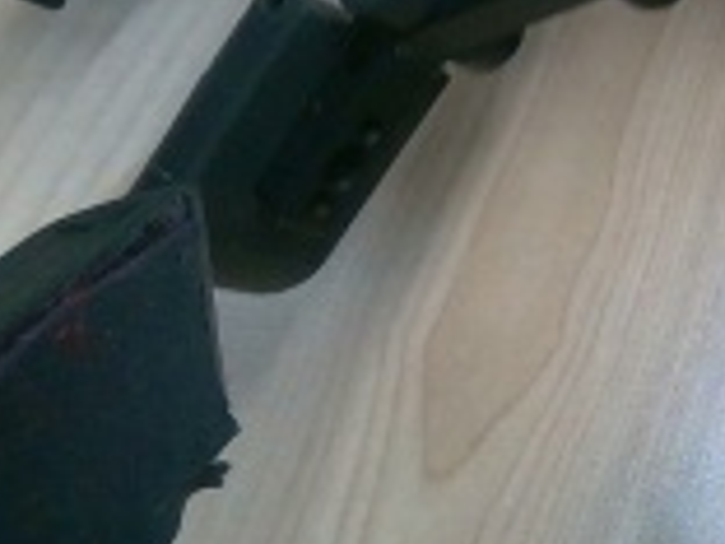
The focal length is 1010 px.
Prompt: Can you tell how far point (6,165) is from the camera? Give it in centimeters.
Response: 21.1 centimeters

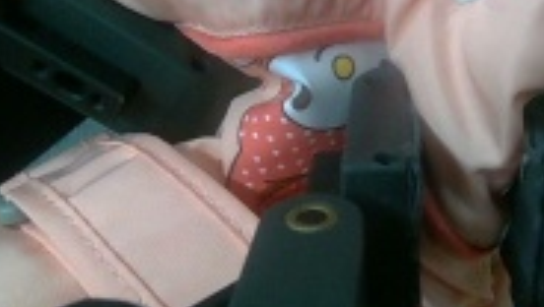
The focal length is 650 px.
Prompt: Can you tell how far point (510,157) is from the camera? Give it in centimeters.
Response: 8.3 centimeters

